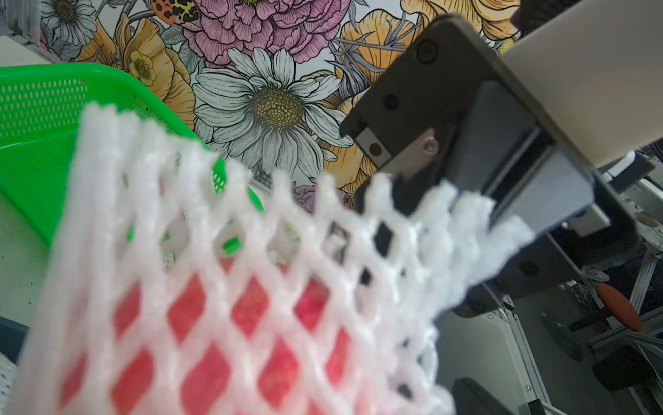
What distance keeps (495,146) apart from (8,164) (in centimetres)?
57.3

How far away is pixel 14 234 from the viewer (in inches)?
14.36

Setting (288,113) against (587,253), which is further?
(288,113)

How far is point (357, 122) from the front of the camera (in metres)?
0.157

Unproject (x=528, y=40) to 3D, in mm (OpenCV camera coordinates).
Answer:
(69, -55, 131)

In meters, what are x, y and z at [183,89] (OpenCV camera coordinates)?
(-0.311, -0.231, 0.675)

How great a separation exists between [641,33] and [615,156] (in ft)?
0.120

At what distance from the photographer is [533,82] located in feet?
0.437

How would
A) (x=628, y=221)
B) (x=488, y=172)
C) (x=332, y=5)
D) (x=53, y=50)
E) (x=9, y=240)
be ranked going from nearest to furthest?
(x=488, y=172), (x=628, y=221), (x=9, y=240), (x=332, y=5), (x=53, y=50)

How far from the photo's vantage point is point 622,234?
132 millimetres

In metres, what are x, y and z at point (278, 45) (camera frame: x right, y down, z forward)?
(-0.102, -0.278, 0.619)

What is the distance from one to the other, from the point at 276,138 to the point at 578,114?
0.635 meters

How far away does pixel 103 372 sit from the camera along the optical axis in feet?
0.145

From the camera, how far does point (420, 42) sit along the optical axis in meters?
0.132

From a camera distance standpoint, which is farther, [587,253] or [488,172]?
[587,253]

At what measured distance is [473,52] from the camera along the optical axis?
0.123 metres

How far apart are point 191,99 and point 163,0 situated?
172 mm

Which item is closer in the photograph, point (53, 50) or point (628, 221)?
point (628, 221)

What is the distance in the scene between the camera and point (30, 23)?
0.614m

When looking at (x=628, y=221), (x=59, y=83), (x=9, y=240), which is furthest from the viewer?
(x=59, y=83)

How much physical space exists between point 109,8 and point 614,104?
30.52 inches

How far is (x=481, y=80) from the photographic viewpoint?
124mm

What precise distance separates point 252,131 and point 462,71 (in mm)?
636
